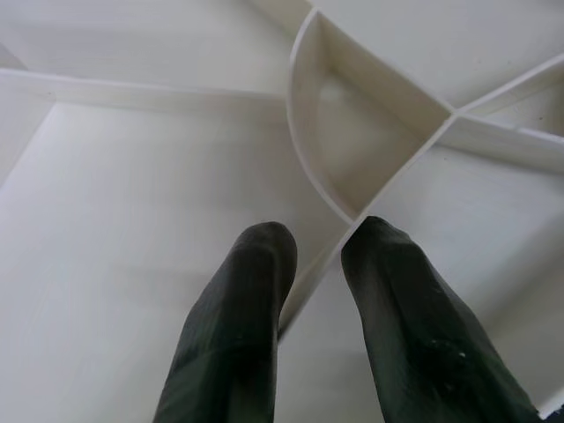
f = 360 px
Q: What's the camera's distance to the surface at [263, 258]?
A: 72 mm
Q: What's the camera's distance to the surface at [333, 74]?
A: 111 mm
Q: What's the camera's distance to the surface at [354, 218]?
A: 92 mm
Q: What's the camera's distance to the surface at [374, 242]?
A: 79 mm
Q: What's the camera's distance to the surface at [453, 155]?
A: 99 mm
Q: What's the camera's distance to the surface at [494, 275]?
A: 104 mm
